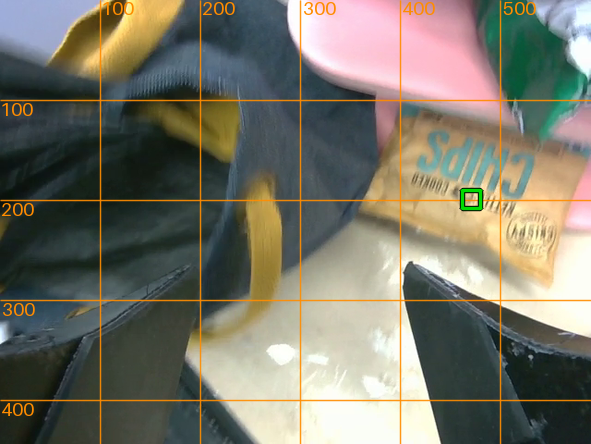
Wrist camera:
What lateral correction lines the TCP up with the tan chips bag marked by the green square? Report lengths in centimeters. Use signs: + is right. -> 17
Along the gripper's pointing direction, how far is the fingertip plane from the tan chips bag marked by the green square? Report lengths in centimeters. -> 18
